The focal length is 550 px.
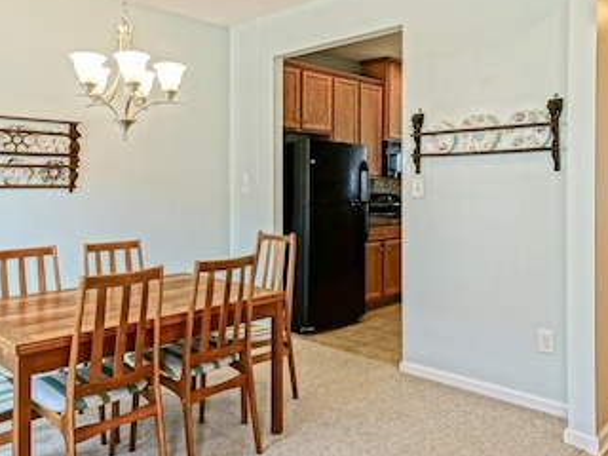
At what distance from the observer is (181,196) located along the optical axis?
4383 millimetres

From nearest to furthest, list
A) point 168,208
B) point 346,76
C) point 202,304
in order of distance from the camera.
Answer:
point 202,304 < point 168,208 < point 346,76

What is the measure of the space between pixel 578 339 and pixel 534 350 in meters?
0.49

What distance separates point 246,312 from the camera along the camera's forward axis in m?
2.55

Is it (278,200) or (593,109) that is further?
(278,200)

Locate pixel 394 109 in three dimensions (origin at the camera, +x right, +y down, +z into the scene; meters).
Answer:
(0.97, -1.31, 6.05)

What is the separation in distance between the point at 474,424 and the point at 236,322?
1.37 metres

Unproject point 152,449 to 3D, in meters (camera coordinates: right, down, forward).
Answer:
(-0.71, 1.02, 2.55)

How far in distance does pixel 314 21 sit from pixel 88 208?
2.15 m

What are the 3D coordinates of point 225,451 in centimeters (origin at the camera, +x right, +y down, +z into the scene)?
(-37, 102, 255)

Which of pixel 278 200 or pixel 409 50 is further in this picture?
pixel 278 200

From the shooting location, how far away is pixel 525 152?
3.07 metres

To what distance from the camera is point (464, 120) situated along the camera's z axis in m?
3.31

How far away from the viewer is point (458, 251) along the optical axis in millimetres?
3386

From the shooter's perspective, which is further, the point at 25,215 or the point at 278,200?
the point at 278,200

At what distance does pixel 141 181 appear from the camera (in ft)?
13.5

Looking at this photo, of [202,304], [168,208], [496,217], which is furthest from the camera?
[168,208]

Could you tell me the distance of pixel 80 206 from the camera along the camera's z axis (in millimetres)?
3743

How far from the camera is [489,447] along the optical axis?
2653mm

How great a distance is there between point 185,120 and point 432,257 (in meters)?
2.23

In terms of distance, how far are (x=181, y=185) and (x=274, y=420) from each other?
2264mm

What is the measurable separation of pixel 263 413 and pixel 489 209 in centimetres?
170

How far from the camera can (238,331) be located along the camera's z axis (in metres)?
2.52
